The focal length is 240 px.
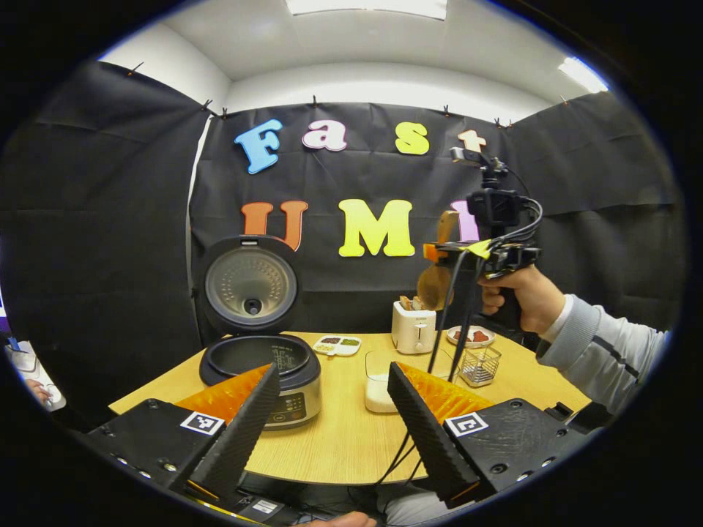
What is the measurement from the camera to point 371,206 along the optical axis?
0.998 metres

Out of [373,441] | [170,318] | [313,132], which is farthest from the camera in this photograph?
[313,132]

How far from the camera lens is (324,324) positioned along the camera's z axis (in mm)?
969

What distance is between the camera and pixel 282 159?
3.174ft

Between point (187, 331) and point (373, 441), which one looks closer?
point (373, 441)

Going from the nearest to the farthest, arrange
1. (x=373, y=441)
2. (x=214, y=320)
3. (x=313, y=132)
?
(x=373, y=441)
(x=214, y=320)
(x=313, y=132)

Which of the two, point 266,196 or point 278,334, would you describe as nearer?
point 278,334

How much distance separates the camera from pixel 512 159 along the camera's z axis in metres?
0.965

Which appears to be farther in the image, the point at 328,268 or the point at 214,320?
the point at 328,268

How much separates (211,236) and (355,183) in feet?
2.343

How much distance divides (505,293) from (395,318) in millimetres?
545

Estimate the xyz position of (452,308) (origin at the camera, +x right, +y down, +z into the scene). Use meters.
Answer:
(0.460, 0.230, 0.972)

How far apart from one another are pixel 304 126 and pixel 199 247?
84.5cm

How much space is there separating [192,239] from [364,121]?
1071 millimetres

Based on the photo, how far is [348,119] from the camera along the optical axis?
976 millimetres

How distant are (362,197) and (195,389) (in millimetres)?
997

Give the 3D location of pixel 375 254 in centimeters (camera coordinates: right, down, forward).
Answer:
(10.2, -4.4, 99.5)

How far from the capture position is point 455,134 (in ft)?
3.313

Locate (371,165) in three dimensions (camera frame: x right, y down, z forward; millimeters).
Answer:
(96, -512, 992)

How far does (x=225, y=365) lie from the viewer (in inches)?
14.34

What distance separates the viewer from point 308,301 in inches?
38.06

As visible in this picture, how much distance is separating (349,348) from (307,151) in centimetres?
96.8

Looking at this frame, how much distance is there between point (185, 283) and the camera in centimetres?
89.4
